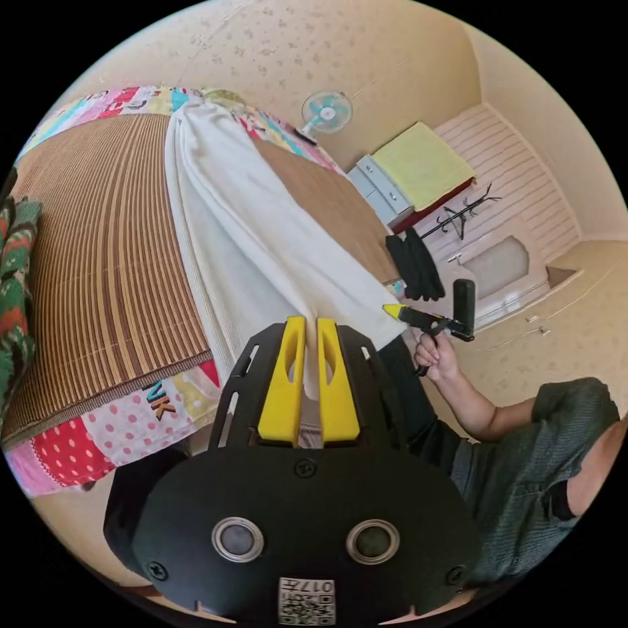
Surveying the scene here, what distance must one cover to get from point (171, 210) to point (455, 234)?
2.33 m

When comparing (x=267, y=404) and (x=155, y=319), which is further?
(x=155, y=319)

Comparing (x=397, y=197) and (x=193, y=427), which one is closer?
(x=193, y=427)

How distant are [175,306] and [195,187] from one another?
21.9 centimetres

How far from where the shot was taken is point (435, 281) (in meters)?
0.76

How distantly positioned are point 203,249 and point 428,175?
2.15 metres

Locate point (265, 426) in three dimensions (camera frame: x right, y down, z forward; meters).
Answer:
(-0.018, 0.042, 0.061)

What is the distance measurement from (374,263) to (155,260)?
0.64 metres

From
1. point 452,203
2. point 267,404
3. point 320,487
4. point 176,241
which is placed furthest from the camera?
point 452,203

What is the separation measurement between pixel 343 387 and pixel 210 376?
0.17 meters

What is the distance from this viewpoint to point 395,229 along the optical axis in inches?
72.85

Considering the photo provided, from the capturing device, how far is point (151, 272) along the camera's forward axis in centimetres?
16.7

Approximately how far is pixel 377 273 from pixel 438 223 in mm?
1702

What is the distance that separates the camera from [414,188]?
4.838 feet

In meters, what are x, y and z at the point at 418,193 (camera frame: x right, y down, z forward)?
(1.030, -1.203, 1.473)

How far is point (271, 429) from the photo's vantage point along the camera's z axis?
60 mm

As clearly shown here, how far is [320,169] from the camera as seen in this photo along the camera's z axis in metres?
0.79

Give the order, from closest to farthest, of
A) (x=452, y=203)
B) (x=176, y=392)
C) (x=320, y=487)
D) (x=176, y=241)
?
(x=320, y=487) < (x=176, y=392) < (x=176, y=241) < (x=452, y=203)

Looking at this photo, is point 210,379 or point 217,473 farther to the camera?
point 210,379

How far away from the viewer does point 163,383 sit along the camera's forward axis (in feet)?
0.45

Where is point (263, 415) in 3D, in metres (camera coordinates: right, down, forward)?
(-0.020, 0.039, 0.065)

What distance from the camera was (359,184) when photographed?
1687 millimetres

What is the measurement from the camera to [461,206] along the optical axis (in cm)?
144.4
